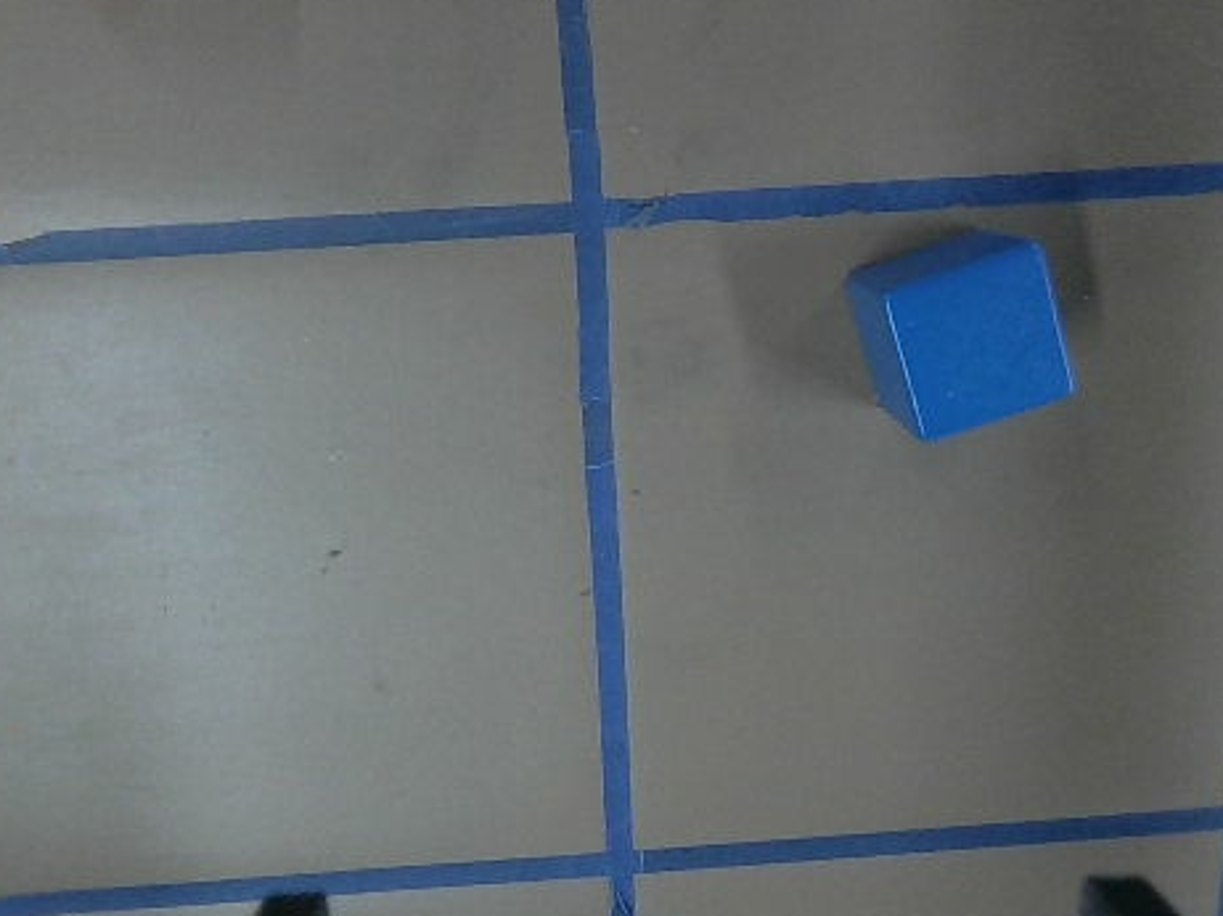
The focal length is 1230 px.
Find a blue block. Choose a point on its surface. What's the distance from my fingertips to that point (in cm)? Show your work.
Where the fingertips would meet: at (696, 912), depth ≈ 16.0 cm
Blue block: at (962, 337), depth ≈ 36.3 cm
Forward = object depth - fingertip depth = 36.3 - 16.0 = 20.3 cm
Right of the fingertips ≈ 9.3 cm
Down from the fingertips ≈ -9.6 cm
Distance = sqrt(forward^2 + right^2 + down^2) = sqrt(20.3^2 + 9.3^2 + (-9.6)^2) = 24.3 cm
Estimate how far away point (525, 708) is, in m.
0.443
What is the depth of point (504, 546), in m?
0.427
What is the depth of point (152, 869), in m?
0.454
